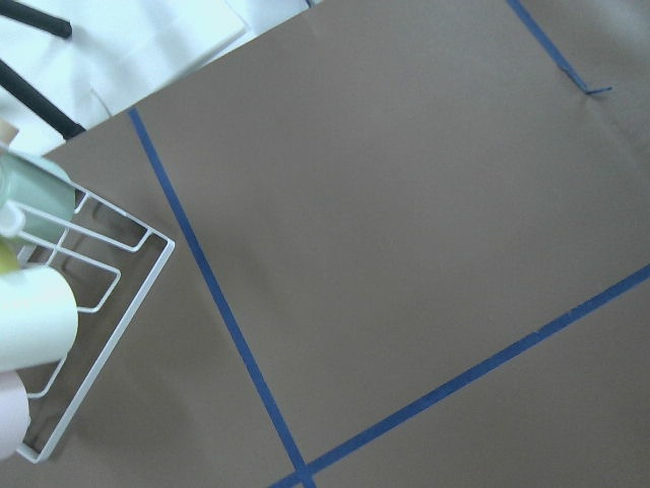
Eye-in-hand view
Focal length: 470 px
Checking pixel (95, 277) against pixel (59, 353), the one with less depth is pixel (59, 353).
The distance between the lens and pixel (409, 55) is 48.0 cm.
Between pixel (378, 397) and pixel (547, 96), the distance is 32.7 cm.
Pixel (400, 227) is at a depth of 44.0 cm.
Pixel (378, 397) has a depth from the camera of 40.8 cm.
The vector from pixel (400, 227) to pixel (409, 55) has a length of 18.1 cm.
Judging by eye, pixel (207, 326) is 43.7 cm from the camera.
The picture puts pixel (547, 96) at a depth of 45.6 cm.
